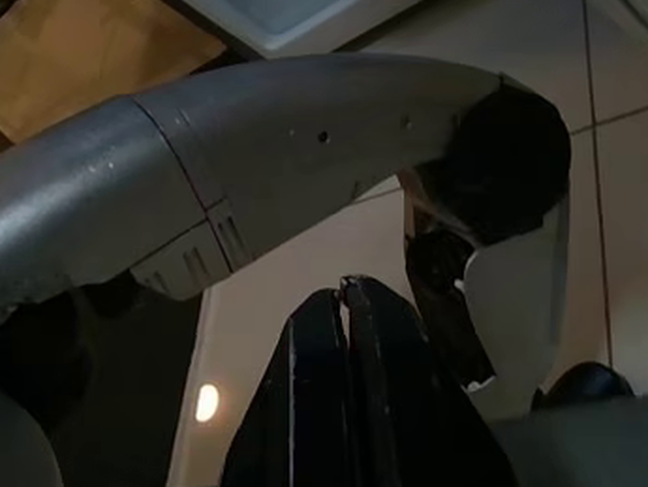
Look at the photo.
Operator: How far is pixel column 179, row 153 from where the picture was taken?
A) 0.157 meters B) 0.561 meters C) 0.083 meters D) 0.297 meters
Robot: D
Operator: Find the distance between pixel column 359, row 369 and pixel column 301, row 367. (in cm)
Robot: 0.7 centimeters
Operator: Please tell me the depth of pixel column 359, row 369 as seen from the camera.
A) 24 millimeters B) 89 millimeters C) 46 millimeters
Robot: B
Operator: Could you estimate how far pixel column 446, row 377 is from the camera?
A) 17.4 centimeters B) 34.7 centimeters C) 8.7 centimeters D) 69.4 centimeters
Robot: C
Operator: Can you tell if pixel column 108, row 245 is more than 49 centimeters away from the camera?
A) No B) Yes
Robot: A
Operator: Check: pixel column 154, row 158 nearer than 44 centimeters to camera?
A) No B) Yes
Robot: B
